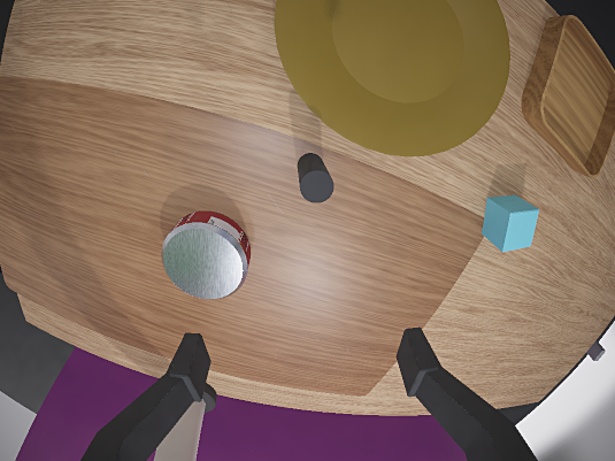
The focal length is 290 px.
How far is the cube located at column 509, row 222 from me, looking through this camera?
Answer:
0.241 metres
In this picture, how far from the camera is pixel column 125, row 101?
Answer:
0.213 metres
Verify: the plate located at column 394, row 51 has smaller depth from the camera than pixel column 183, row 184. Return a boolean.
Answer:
true
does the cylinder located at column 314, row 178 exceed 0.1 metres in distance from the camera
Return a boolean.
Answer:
true
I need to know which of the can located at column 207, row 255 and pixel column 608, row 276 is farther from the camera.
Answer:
pixel column 608, row 276
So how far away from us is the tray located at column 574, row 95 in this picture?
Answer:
0.220 metres
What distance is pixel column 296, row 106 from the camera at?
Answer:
0.231 metres
